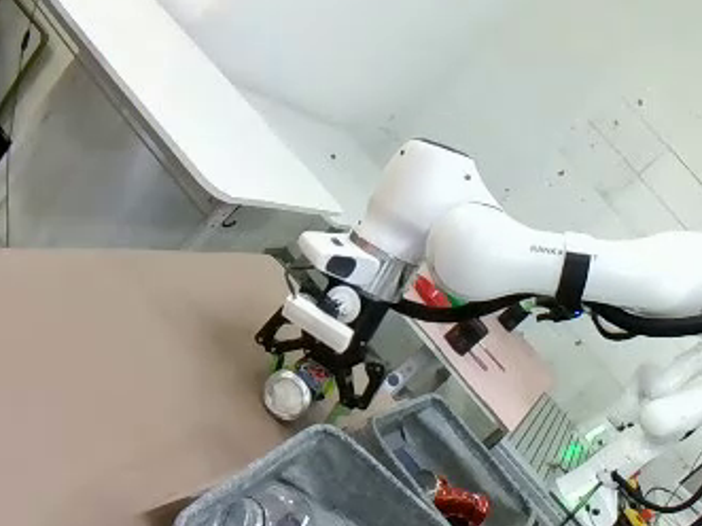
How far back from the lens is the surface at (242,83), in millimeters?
Approximately 2556 millimeters.
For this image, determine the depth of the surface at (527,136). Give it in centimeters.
Its depth is about 350.4 centimeters.
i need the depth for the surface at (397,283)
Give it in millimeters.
The surface at (397,283) sits about 855 millimeters away.
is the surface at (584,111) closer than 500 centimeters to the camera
Yes
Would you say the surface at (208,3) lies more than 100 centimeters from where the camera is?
Yes
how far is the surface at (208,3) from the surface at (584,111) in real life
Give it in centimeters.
It's about 198.4 centimeters.
